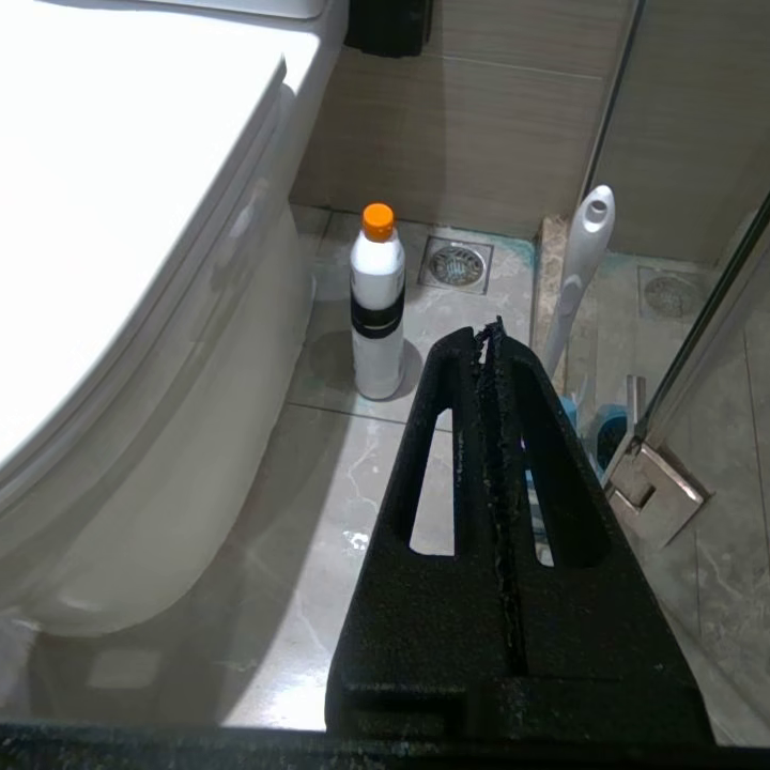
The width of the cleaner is 5.7 cm.
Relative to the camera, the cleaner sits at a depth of 74.4 cm.
